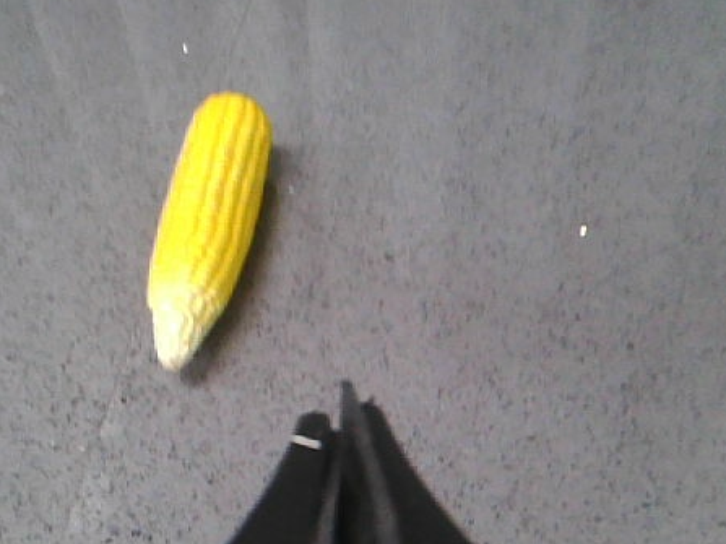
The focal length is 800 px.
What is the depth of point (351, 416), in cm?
10.9
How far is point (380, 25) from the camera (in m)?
0.605
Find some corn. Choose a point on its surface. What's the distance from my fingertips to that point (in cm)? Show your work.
Where the fingertips would meet: at (350, 471), depth ≈ 11.7 cm
Corn: at (210, 213), depth ≈ 39.0 cm
Forward = object depth - fingertip depth = 39.0 - 11.7 = 27.3 cm
Right of the fingertips ≈ -6.1 cm
Down from the fingertips ≈ -5.1 cm
Total distance = sqrt(forward^2 + right^2 + down^2) = sqrt(27.3^2 + (-6.1)^2 + (-5.1)^2) = 28.4 cm
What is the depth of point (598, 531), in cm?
31.0
